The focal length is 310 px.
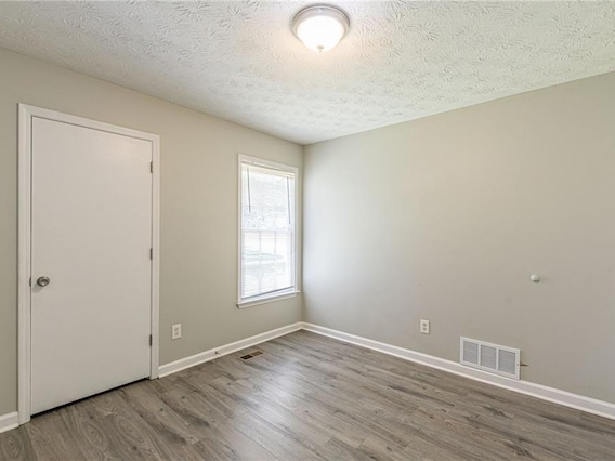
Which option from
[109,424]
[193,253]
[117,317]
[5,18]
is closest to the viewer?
[5,18]

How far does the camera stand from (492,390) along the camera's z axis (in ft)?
8.32

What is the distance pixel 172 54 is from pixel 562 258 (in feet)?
10.5

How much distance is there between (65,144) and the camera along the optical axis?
2.30 m

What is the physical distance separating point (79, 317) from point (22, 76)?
1723mm

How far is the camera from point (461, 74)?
7.36 feet

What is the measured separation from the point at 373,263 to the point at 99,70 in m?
2.99

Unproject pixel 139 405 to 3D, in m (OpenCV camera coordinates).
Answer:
(-1.26, 1.31, 2.35)

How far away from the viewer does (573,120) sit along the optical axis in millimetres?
2304

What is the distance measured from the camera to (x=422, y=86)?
8.01 feet

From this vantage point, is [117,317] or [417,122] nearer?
[117,317]

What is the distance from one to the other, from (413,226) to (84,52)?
3010 millimetres

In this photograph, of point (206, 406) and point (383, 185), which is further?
point (383, 185)

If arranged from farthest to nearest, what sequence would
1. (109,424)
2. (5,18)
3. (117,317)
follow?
(117,317) > (109,424) > (5,18)

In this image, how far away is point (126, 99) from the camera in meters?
2.61

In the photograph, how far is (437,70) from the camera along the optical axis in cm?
220

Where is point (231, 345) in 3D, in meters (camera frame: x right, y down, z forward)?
(-0.82, 1.25, 3.36)

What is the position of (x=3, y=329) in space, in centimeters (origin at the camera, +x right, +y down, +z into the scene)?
(-198, 65, 208)

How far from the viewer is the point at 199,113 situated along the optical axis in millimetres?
3090

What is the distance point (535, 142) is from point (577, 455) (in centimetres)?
218

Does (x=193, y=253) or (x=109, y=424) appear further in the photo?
(x=193, y=253)

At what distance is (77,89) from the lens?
2359mm

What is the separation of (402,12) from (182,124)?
7.08 ft
